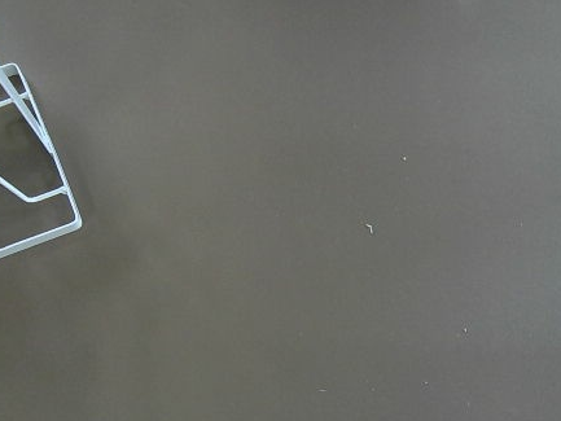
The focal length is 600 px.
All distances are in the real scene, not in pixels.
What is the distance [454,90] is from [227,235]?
21.9 cm

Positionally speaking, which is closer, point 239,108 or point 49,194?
point 49,194

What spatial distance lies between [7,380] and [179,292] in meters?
0.127

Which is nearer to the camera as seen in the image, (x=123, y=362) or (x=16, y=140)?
(x=123, y=362)

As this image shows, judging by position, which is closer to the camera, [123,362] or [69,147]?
[123,362]

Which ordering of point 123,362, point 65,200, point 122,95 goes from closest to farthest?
1. point 123,362
2. point 65,200
3. point 122,95

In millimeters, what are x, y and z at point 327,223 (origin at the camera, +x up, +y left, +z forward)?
(-10, -35, 450)

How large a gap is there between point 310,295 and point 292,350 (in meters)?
0.041

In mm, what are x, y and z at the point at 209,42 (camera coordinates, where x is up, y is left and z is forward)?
(132, 56, 482)

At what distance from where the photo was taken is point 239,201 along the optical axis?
0.448m

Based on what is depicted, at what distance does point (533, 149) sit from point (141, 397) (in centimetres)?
35.4

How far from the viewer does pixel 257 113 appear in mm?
469

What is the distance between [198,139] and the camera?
1.504 feet

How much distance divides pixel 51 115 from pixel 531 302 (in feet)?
1.261

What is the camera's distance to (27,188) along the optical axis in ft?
1.420

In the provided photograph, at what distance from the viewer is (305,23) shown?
49.6cm

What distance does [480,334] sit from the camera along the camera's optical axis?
0.438 meters

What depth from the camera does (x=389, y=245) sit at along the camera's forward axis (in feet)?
1.478

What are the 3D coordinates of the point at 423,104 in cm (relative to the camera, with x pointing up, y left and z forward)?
(8.4, -11.3, 48.7)

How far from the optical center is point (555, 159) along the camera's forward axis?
0.486 m

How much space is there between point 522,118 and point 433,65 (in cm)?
8.4

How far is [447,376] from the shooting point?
16.80 inches

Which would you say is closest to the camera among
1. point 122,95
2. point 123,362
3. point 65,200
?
point 123,362
